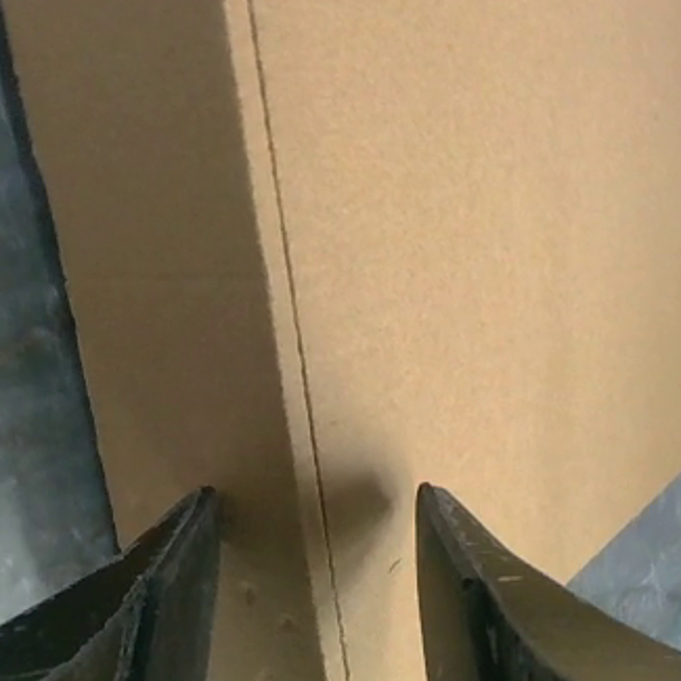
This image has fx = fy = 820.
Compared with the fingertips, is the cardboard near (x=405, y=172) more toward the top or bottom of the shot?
top
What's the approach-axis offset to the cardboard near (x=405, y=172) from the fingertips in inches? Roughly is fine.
roughly 2 in
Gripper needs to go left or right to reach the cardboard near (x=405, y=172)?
right
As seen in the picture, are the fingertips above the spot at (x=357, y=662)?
yes
